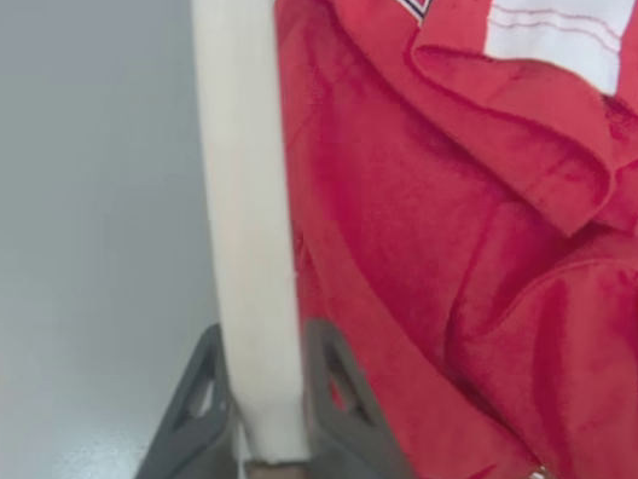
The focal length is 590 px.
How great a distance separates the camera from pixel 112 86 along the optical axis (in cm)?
21.4

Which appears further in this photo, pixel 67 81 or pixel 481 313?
pixel 67 81

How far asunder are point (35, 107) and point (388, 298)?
14.2cm

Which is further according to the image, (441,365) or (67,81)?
(67,81)

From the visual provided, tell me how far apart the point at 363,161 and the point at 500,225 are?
0.046 m

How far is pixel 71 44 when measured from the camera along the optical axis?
0.698ft

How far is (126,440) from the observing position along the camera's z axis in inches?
7.88

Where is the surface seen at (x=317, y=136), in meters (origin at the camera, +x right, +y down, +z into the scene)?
(-0.001, -0.033, 0.191)

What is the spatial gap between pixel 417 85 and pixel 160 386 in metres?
0.132

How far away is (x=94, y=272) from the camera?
0.205m

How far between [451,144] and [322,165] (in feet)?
0.133

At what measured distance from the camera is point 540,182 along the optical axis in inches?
6.70

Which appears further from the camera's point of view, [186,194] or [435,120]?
[186,194]

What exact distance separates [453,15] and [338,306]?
90 millimetres

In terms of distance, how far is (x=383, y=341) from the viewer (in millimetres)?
170

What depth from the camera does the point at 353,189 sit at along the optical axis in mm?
188

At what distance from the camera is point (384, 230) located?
0.608ft

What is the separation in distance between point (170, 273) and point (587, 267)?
134mm

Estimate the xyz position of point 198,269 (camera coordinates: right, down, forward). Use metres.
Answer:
(-0.044, 0.011, 0.210)

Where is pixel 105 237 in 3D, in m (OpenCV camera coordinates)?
(-0.077, -0.001, 0.207)

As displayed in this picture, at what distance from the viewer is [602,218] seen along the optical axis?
6.71 inches
